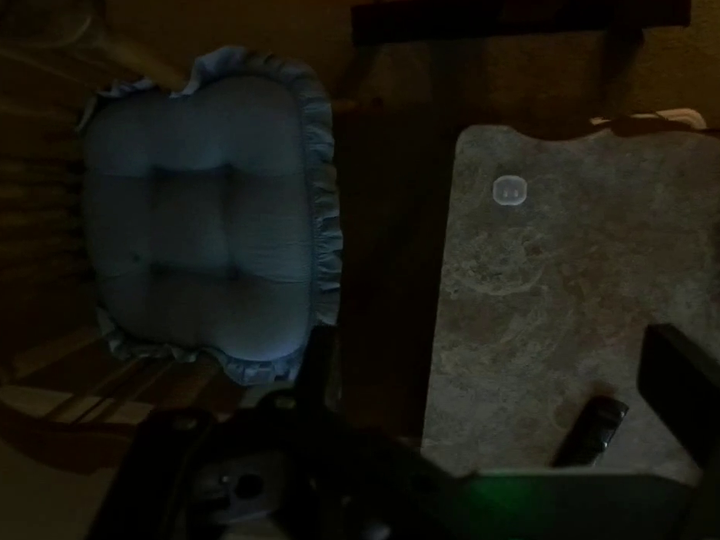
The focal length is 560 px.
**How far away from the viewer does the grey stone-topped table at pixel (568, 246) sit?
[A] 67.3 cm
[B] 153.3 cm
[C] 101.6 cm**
[A] 67.3 cm

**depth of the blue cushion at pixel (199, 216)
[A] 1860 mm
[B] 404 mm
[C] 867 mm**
[C] 867 mm

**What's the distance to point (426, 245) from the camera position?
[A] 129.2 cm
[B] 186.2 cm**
[A] 129.2 cm

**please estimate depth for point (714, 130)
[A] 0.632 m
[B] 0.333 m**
[A] 0.632 m

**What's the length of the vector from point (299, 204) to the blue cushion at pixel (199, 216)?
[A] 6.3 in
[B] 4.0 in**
[A] 6.3 in

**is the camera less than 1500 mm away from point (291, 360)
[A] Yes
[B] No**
[A] Yes

